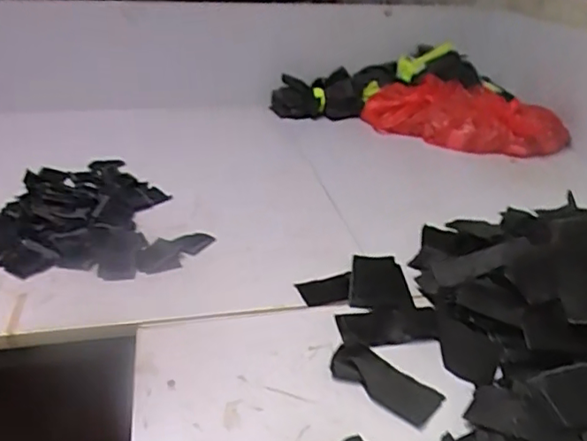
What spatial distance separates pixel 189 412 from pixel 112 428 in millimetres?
475

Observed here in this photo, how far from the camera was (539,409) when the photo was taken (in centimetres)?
49.7

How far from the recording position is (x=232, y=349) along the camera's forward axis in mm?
621

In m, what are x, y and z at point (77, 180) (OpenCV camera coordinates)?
(-0.397, -0.074, 1.072)

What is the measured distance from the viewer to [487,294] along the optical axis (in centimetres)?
65.9

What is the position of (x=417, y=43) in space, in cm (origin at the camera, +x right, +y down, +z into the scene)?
(31.7, -45.0, 148.5)

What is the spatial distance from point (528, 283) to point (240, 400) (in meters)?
0.335

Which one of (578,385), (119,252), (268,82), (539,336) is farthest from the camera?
(268,82)

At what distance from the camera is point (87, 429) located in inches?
37.25

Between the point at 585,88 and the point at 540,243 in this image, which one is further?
the point at 585,88

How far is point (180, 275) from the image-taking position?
75.8 cm

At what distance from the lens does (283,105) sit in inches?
58.65

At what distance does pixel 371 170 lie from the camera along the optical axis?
4.135 ft

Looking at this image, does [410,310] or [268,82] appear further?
[268,82]

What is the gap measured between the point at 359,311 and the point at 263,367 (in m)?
0.151

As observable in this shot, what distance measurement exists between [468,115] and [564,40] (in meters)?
0.306

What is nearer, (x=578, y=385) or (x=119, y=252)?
(x=578, y=385)

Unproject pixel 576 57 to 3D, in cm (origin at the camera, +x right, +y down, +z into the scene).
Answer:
(62.2, -35.8, 127.5)

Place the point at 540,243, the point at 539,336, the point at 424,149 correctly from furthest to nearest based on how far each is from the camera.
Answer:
the point at 424,149 → the point at 540,243 → the point at 539,336

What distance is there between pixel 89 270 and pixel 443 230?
20.18 inches

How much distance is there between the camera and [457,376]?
589mm

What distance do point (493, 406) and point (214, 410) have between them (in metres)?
0.253

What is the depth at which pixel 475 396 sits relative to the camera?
0.547m
